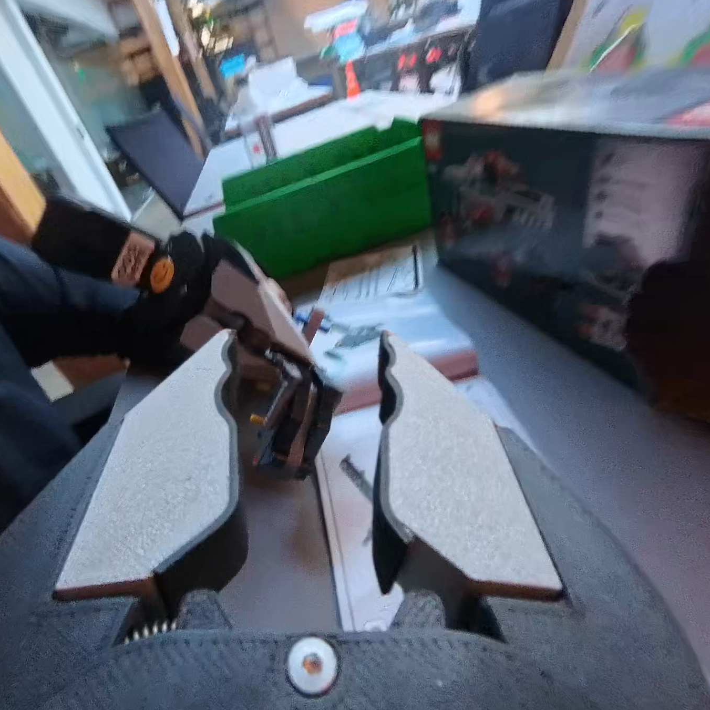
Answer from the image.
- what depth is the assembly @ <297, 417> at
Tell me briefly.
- From where the picture was taken, the assembly @ <297, 417> is about 219 millimetres away.
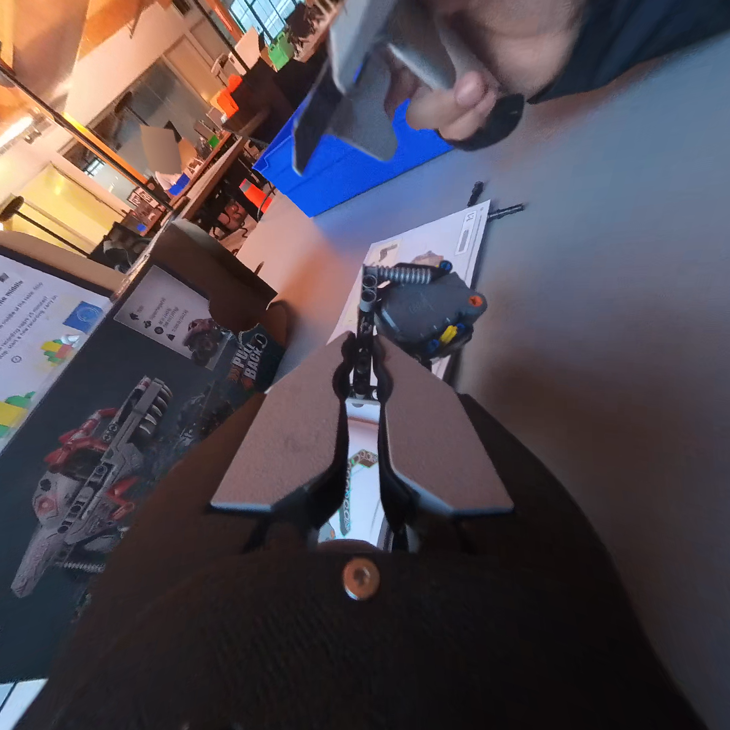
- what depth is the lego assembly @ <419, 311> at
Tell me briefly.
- From where the picture was taken, the lego assembly @ <419, 311> is about 145 millimetres away.
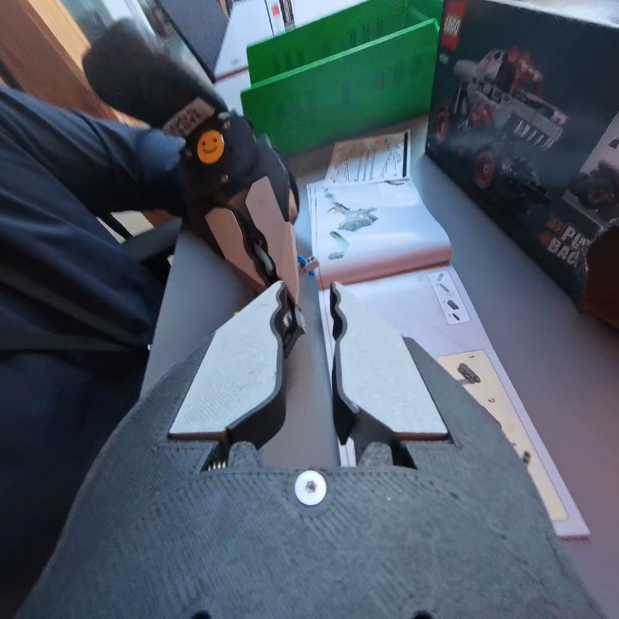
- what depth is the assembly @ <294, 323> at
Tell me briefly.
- From where the picture was taken, the assembly @ <294, 323> is about 205 millimetres away.
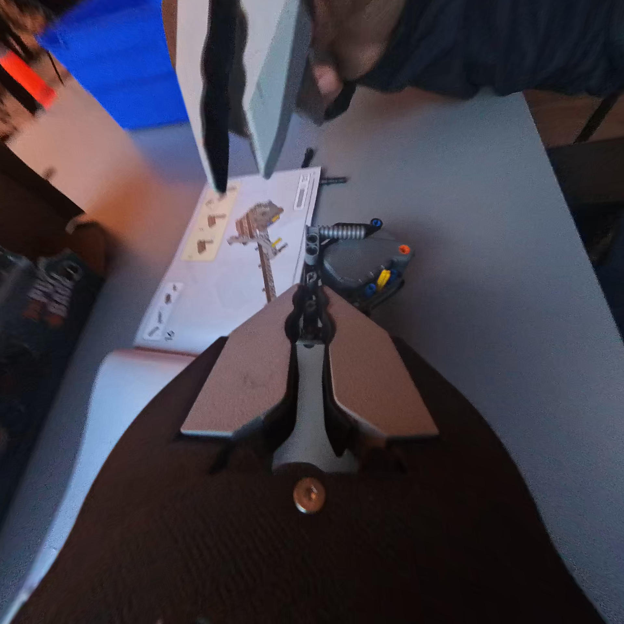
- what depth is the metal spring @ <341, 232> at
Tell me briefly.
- From where the picture was taken, the metal spring @ <341, 232> is about 147 millimetres away.
